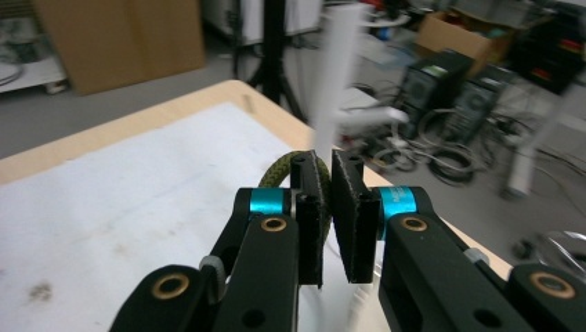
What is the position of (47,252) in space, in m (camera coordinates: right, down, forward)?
(-0.261, 0.093, 0.317)

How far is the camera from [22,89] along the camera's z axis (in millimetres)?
1667

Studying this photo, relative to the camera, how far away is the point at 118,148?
0.441m

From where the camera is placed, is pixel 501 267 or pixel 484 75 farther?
pixel 484 75

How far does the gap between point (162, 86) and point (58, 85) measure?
21.22 inches

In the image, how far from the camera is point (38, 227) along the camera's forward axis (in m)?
0.337

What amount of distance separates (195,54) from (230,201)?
67.86 inches

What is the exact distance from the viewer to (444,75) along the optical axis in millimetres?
1373

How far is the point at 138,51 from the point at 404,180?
61.23 inches

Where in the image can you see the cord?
(281,169)

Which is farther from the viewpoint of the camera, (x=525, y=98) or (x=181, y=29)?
(x=525, y=98)

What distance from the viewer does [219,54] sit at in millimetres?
2149

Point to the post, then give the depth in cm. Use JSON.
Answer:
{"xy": [339, 83], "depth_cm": 18.6}

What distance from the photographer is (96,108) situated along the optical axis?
1.592 m

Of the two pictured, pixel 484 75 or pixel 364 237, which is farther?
pixel 484 75

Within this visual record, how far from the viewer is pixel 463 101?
1462 millimetres

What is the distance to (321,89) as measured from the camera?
194 mm

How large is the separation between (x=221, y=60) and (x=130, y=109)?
2.488 ft

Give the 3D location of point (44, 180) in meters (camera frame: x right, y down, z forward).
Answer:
(-0.322, 0.019, 0.387)
